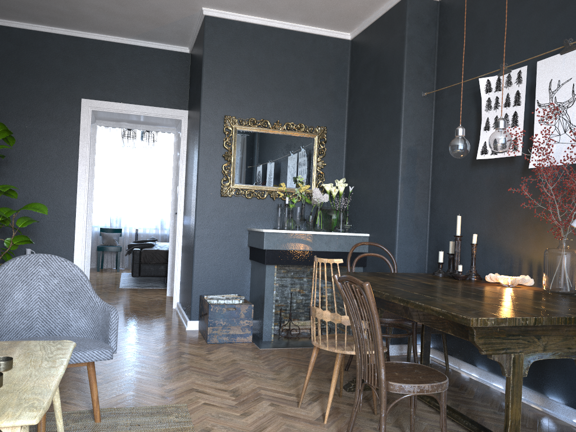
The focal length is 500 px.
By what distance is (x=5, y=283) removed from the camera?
93.3 inches

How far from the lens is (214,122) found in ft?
15.5

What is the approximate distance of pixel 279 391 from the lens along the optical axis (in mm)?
3033

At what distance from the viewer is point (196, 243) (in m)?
4.68

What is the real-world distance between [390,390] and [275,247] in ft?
7.81

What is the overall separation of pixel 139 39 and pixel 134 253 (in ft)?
10.1

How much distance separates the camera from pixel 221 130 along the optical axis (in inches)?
186

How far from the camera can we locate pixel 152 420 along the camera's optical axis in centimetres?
250

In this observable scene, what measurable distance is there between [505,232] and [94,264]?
831cm

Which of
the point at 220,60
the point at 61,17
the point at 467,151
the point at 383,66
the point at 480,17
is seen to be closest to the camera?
the point at 467,151

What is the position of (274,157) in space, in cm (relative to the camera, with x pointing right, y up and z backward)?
(-13, 65, -488)

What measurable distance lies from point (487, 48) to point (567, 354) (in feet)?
7.71

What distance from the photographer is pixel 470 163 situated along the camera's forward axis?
3.69 m

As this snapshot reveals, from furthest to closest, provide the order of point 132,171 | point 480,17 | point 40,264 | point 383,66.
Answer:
point 132,171 → point 383,66 → point 480,17 → point 40,264

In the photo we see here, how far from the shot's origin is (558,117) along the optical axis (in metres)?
2.83

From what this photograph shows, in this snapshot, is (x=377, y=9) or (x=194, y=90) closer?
(x=377, y=9)

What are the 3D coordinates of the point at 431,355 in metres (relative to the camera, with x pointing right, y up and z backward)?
(1.15, -1.06, -4.00)

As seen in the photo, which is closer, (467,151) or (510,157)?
(467,151)

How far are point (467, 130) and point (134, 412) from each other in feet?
9.72

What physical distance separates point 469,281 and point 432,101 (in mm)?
1780

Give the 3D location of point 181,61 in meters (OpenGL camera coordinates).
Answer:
(-1.22, 1.87, -5.73)

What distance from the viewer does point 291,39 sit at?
16.2 feet

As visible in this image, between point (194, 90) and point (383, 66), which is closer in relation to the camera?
point (383, 66)
